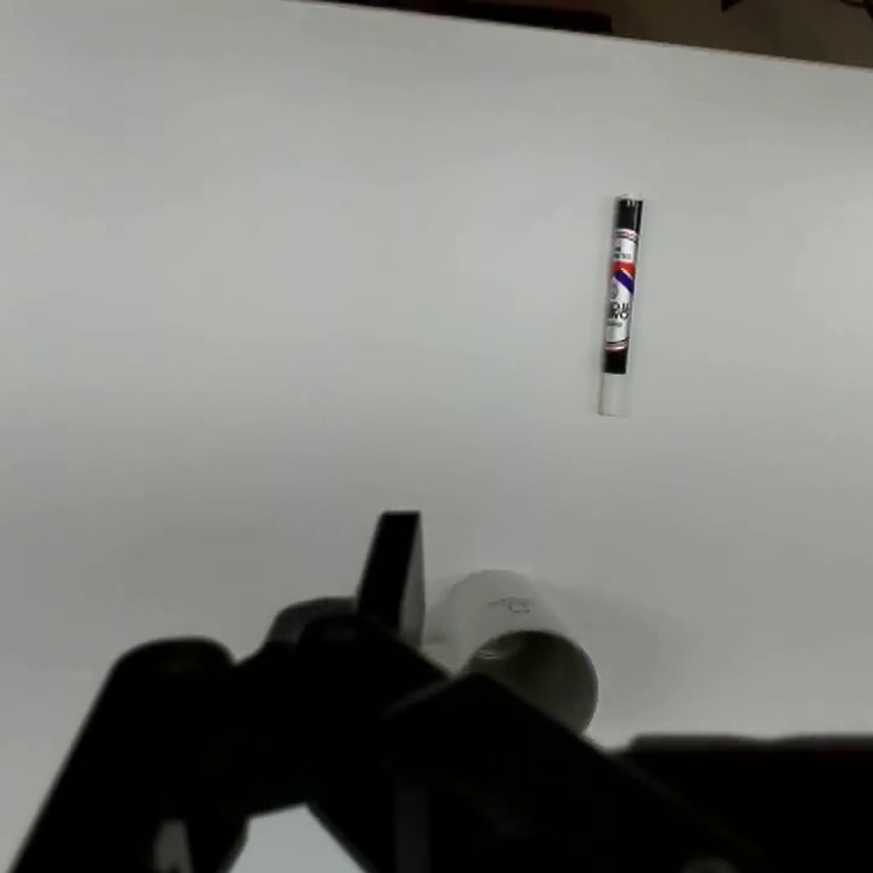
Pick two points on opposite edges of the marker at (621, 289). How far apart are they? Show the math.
Real size ≈ 14.9 cm
Edges: (612, 416), (629, 195)
Apparent size = √((629 - 612)² + (416 - 195)²) = 222 px
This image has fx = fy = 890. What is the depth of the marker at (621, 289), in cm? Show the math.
Depth = focal length · real size / apparent size = 890 · 14.9 / 222 = 59.7 cm
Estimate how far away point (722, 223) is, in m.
0.611
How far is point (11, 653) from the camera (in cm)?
58.1
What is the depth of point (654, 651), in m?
0.658
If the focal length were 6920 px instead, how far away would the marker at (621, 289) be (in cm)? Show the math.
Depth = focal length · real size / apparent size = 6920 · 14.9 / 222 = 464.5 cm
